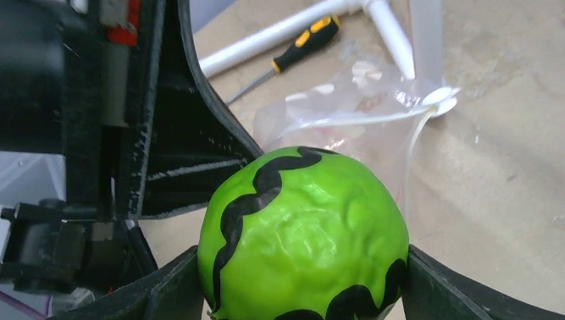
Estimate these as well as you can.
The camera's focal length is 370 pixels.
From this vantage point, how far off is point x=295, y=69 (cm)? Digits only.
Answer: 50.2
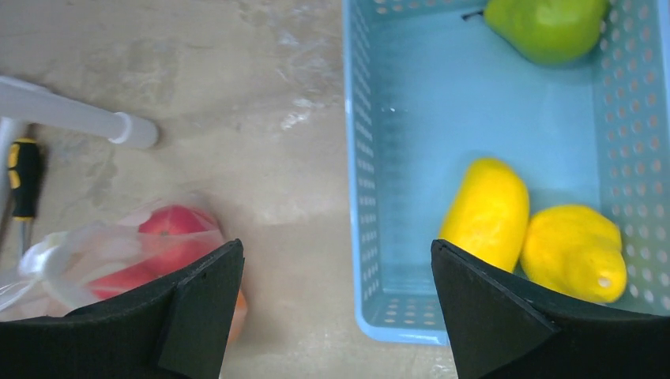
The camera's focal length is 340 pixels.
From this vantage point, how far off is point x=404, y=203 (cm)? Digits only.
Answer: 32.8
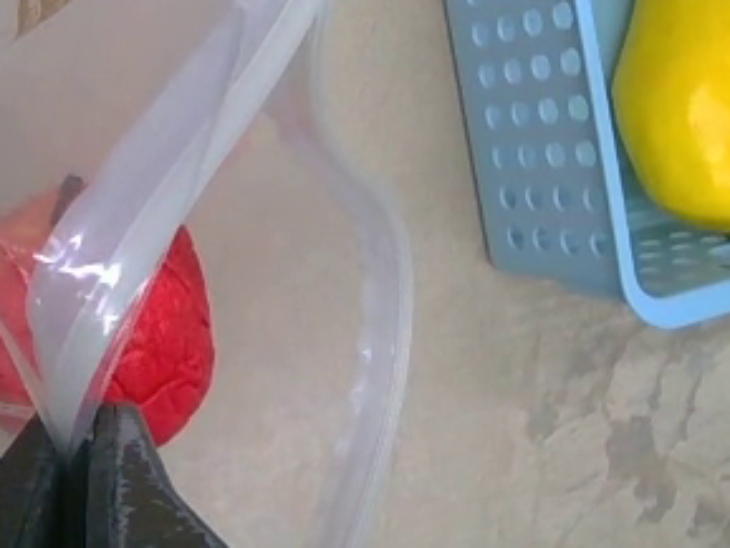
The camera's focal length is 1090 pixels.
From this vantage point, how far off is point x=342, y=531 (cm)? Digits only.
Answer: 41.1
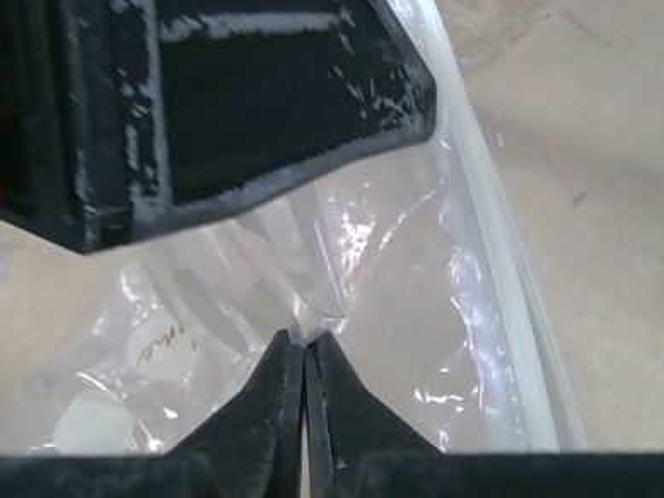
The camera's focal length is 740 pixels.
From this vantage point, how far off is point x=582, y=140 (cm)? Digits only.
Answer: 40.2
